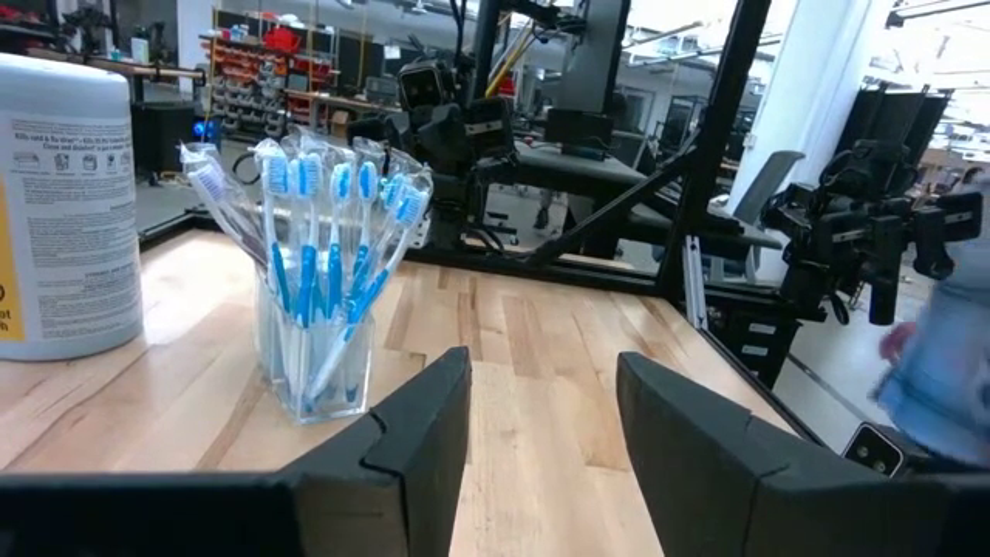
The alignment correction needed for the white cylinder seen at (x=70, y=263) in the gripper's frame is 28.0 centimeters to the left and 3.9 centimeters down.
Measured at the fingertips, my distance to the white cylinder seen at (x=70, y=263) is 34.6 centimeters.
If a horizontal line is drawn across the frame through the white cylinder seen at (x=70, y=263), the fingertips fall below it.
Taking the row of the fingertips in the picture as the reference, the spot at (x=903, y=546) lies below it.
